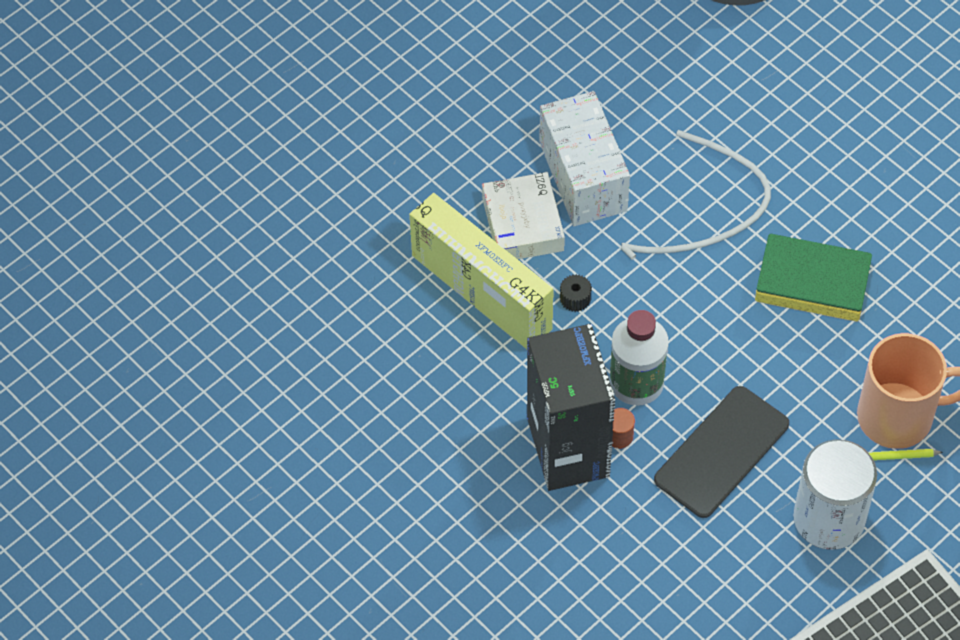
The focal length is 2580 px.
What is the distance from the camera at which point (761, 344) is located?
2.779 metres

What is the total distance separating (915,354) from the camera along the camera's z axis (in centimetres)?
268.9

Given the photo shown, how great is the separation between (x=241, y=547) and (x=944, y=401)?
74.9 centimetres

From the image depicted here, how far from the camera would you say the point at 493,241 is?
9.014 ft

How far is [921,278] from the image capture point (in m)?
2.819

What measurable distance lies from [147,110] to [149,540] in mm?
543

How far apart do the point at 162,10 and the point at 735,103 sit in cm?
67.6

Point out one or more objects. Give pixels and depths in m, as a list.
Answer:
- phone [721,451]: 2.705 m

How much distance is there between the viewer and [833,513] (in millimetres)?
2580

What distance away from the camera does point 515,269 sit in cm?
272.9

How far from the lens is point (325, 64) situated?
2.975 m

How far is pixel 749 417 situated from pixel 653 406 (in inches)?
4.02

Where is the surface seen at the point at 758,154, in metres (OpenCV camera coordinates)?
(0.313, -0.186, 2.904)

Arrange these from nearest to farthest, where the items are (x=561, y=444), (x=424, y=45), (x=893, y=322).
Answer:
(x=561, y=444) < (x=893, y=322) < (x=424, y=45)

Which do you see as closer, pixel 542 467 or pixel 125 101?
pixel 542 467

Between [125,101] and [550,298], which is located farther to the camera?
[125,101]

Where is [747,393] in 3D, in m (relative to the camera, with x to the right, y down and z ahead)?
(0.284, 0.078, 2.740)

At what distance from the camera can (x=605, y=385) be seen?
2561 millimetres
